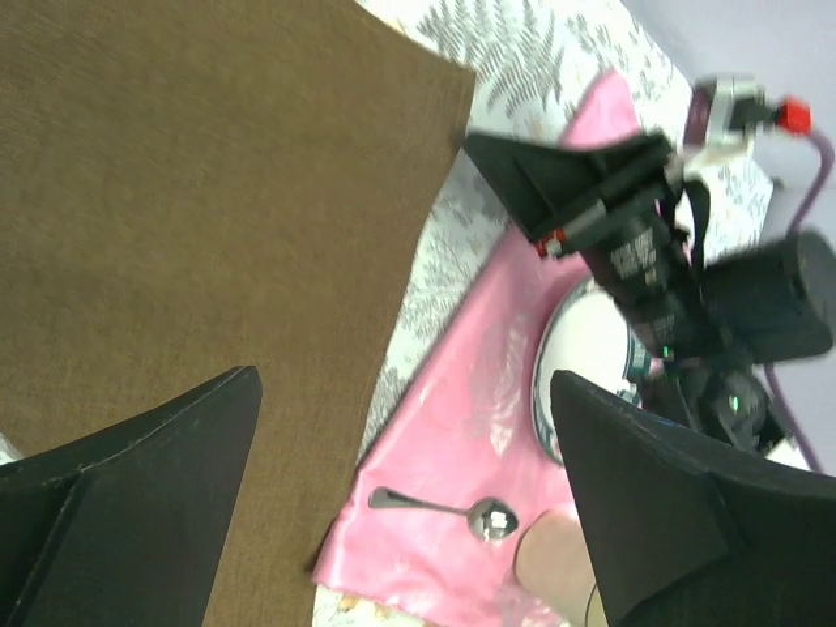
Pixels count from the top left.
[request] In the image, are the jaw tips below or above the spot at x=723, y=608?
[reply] above
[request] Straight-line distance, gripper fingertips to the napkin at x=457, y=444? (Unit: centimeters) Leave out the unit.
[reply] 28.7
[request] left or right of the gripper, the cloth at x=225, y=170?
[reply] left
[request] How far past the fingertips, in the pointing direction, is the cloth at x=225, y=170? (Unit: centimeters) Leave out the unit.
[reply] 15.4
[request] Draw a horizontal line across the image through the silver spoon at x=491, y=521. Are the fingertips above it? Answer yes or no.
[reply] yes
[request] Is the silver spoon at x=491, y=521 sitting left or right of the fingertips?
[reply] right
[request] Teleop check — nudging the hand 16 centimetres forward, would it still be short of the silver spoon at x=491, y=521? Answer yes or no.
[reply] no
